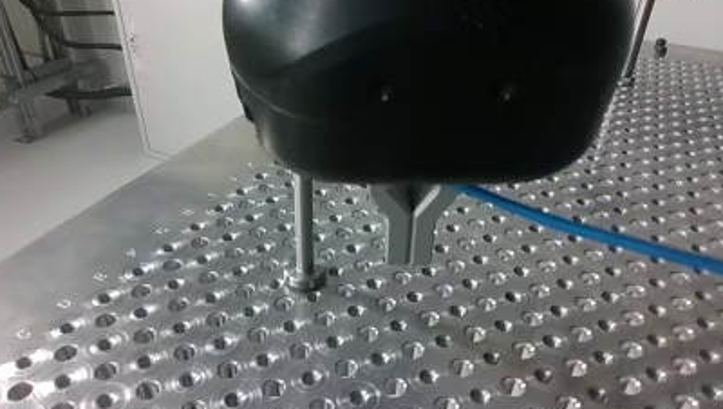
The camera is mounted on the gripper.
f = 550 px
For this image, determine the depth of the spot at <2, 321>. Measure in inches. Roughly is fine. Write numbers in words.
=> nine inches
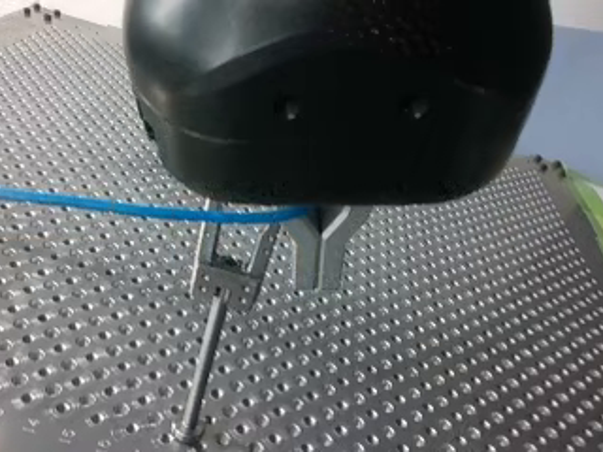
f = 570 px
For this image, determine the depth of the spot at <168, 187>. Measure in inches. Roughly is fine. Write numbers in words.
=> twenty-one inches
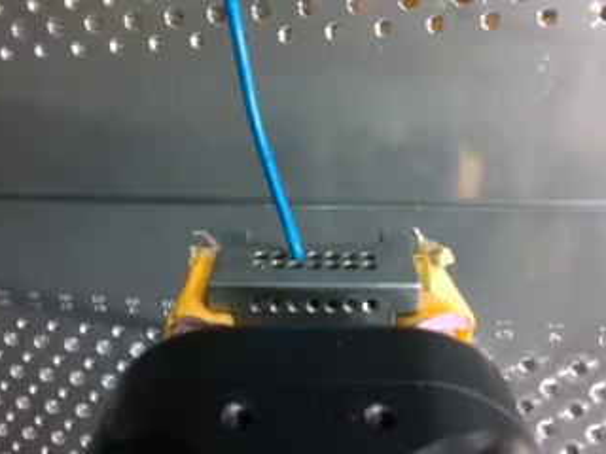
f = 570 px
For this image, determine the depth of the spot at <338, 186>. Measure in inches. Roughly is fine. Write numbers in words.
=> ten inches
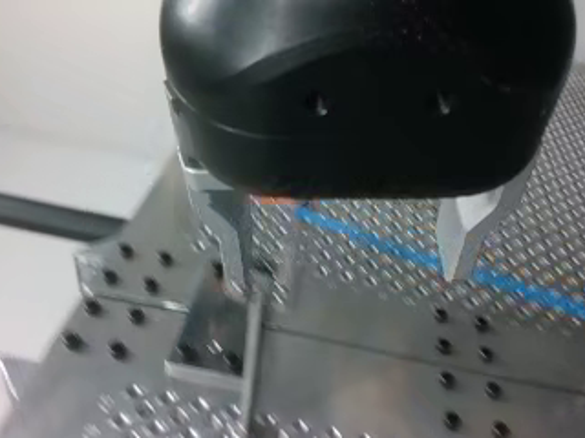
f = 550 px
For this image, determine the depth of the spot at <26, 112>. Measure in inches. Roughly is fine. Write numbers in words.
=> sixty-eight inches
